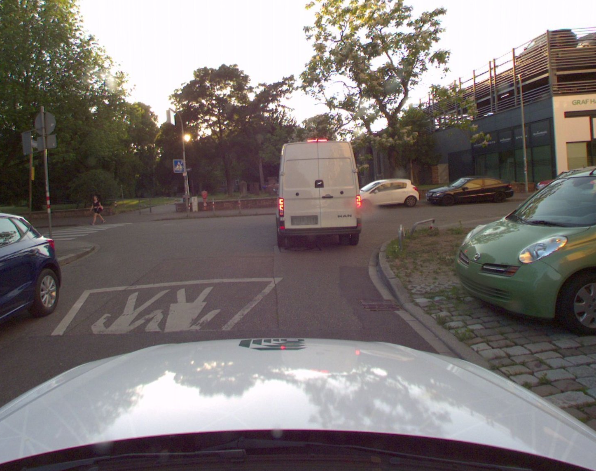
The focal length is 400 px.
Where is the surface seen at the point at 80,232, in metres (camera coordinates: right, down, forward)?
(-9.91, -0.14, 17.54)

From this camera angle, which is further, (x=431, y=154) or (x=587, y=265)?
(x=431, y=154)

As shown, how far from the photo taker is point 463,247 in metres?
5.17

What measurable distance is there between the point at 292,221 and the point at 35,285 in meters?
5.37

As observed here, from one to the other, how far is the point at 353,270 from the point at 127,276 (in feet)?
13.7

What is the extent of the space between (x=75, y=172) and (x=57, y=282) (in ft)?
86.2

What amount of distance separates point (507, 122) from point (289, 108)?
3672 cm

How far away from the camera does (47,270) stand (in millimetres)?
5297

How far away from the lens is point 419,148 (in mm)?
36688

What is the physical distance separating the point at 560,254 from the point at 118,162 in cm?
3694

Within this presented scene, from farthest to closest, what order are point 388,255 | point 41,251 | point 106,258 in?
point 106,258
point 388,255
point 41,251

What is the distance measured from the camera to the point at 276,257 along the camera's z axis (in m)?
8.85

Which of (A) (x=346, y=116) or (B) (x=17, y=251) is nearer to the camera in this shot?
(B) (x=17, y=251)

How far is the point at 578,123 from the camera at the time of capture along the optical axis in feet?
81.5

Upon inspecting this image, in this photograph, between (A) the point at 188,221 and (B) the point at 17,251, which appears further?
(A) the point at 188,221

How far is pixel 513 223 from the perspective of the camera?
16.2 feet

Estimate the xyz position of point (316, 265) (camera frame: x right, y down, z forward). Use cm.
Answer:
(32, 56, 806)

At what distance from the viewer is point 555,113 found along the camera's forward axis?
24.6 m

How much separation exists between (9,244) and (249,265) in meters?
4.27

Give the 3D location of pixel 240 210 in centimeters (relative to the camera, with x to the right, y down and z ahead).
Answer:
(-335, -142, 2255)

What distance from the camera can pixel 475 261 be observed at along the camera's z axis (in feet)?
15.7

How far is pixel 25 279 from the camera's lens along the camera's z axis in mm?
4608

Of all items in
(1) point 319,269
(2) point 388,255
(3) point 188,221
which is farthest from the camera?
(3) point 188,221
